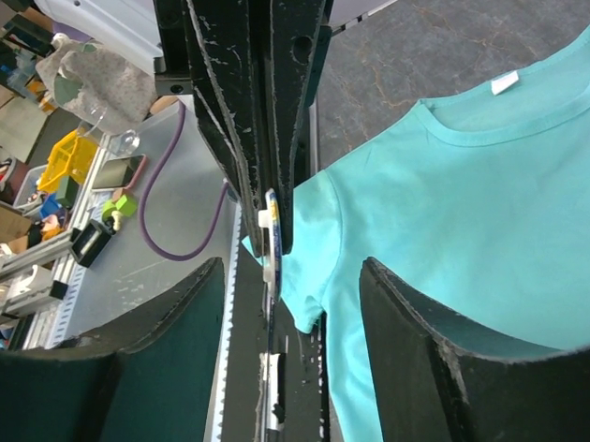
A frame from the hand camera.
remaining end effector advance to the fabric located at (517, 198): 15.5 cm
the fabric located at (517, 198) offset from gripper (L/R): right 19.5 cm
